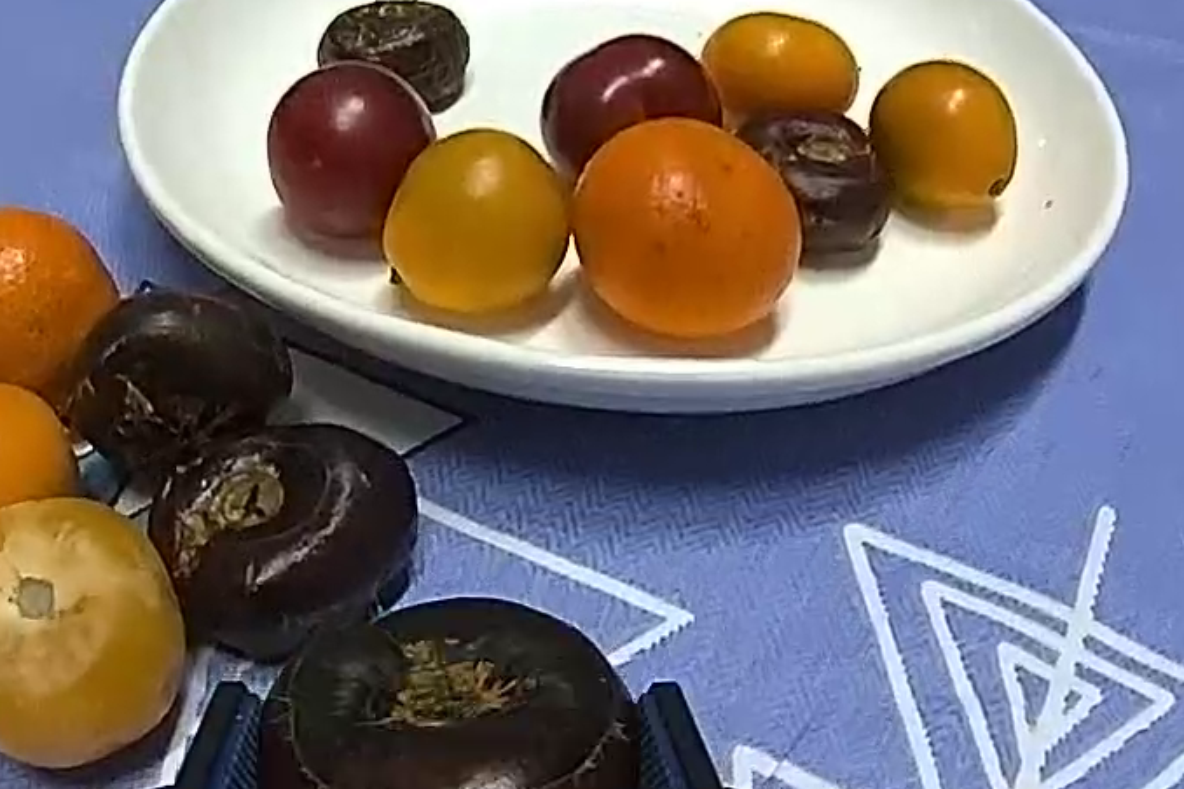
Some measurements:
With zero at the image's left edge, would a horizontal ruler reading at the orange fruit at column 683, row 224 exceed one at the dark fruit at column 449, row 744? yes
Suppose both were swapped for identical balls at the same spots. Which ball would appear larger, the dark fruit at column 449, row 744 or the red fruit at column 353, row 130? the dark fruit
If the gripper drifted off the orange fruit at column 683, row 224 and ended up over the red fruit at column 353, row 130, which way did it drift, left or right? left
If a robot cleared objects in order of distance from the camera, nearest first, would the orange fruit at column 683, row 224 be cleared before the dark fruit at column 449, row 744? no
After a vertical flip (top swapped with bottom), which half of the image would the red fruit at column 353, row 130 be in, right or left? left
